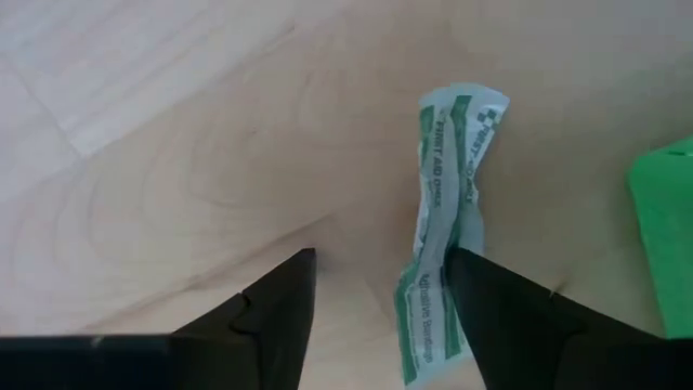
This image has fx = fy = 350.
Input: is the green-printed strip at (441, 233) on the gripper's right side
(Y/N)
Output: Y
